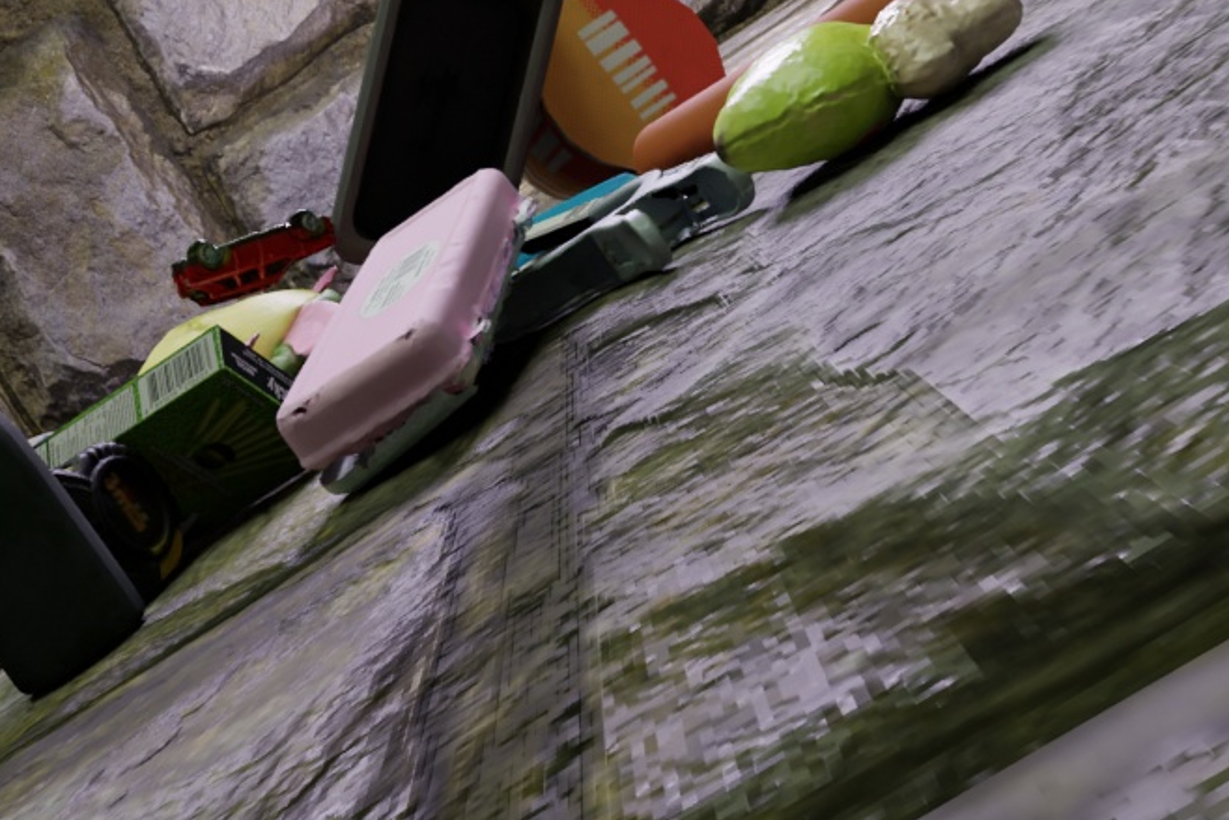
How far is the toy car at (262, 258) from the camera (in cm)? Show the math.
Opposite edges: (172, 282), (334, 236)
Physical size ≈ 9.0 cm
Size in pixels = sqrt((334 - 172)^2 + (282 - 236)^2) = 168 px
Focal length ≈ 1710 px
Distance = focal length * physical size / size in pixels = 1710 * 9.0 / 168 = 91.6 cm
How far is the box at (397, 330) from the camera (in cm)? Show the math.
Opposite edges: (506, 178), (323, 488)
Physical size ≈ 14.0 cm
Size in pixels = sqrt((506 - 323)^2 + (488 - 178)^2) = 360 px
Distance = focal length * physical size / size in pixels = 1710 * 14.0 / 360 = 66.5 cm
